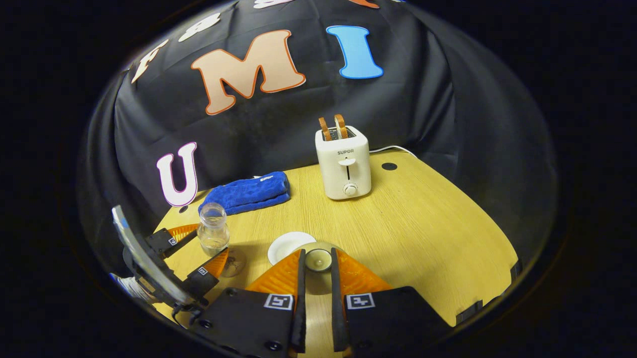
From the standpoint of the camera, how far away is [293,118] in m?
0.553

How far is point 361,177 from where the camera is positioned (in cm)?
38.1

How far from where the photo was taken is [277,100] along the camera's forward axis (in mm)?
503

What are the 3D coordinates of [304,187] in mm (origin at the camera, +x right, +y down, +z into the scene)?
(-46, 30, 527)

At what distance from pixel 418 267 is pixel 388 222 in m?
0.138

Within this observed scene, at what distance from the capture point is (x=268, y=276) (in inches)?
3.60

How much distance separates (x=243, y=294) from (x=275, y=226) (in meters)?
0.332

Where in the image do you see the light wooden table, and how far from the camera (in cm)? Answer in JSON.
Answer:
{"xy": [423, 239], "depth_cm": 24.9}

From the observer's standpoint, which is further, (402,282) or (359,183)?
(359,183)

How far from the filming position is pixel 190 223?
0.428m

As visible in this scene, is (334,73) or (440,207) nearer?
(440,207)

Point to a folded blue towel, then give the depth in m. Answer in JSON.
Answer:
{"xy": [250, 193], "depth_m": 0.488}

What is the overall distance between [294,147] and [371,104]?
35.6cm

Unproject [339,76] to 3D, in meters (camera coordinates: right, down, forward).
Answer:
(0.075, -0.422, 0.465)

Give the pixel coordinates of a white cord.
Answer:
(403,149)

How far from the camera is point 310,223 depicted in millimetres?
369

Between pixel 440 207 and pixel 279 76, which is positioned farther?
pixel 279 76

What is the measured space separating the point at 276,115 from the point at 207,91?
0.314 meters

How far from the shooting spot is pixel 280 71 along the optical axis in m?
0.429

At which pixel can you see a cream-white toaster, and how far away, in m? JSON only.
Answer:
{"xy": [344, 166], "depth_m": 0.366}

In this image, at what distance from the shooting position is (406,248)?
0.246m
